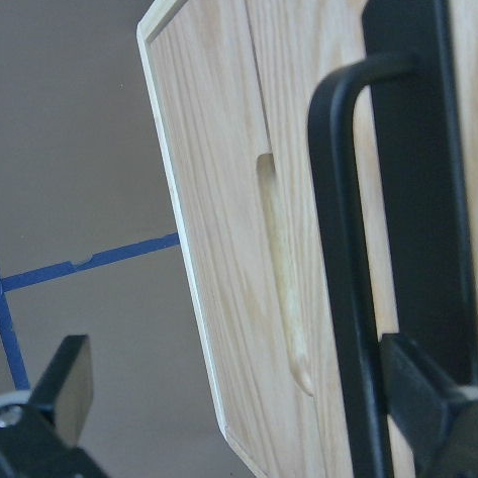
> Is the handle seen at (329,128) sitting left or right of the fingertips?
right
